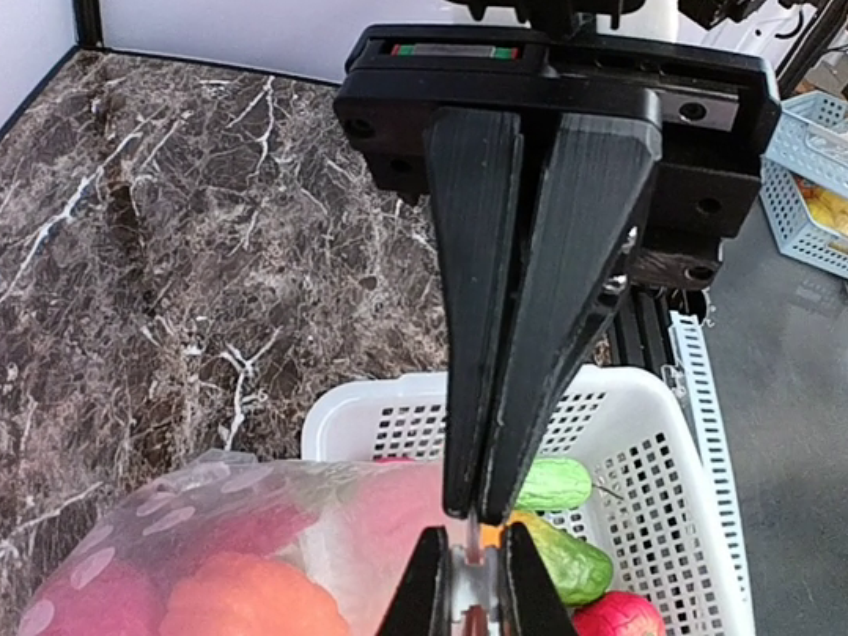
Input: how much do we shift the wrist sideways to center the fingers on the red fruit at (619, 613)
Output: Around 10.0 cm right.
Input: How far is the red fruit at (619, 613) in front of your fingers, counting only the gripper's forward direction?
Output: That'd be 11.3 cm.
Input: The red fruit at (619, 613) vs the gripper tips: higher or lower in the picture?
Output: The red fruit at (619, 613) is lower in the picture.
